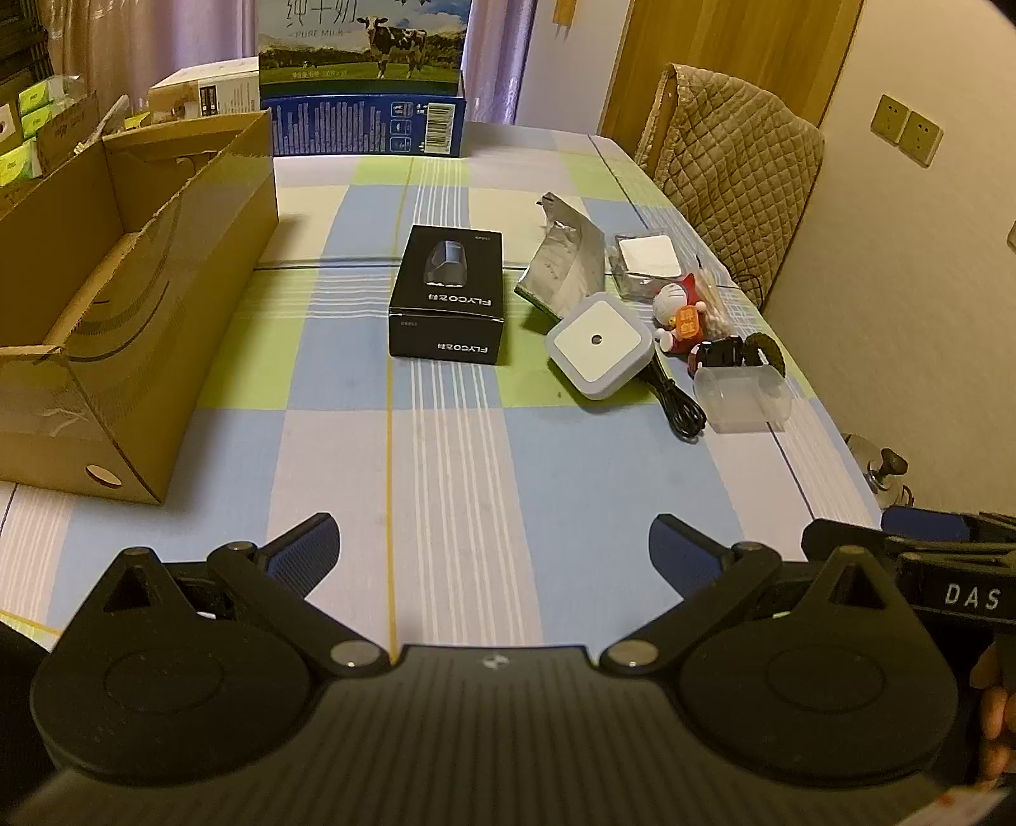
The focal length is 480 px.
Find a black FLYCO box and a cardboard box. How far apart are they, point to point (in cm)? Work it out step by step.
Black FLYCO box: pixel (446, 308), depth ≈ 31.2 cm
Cardboard box: pixel (132, 253), depth ≈ 17.9 cm
Gap across the image ≈ 15.2 cm
Depth gap = 31.2 - 17.9 = 13.3 cm
Distance = sqrt(gap across the image^2 + depth gap^2) = sqrt(15.2^2 + 13.3^2) = 20.2 cm
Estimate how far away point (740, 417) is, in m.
0.335
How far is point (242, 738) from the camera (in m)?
0.039
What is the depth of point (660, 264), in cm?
42.0
